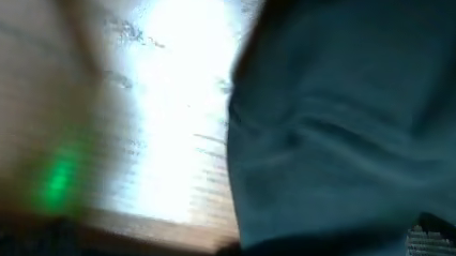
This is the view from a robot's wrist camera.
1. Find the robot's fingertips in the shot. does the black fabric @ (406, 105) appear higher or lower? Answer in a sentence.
In the shot, the black fabric @ (406, 105) appears higher than the robot's fingertips.
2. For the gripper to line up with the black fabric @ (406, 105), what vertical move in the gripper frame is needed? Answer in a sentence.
In the wrist view, the vertical jog that puts the tool tip in line with the black fabric @ (406, 105) is 1.0 inches up.
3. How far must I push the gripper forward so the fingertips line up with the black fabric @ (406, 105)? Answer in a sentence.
The axial distance from the jaws to the black fabric @ (406, 105) is 1.0 inches.
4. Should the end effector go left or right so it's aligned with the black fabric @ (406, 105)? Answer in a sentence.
Horizontally, the black fabric @ (406, 105) is offset from the gripper to the right.
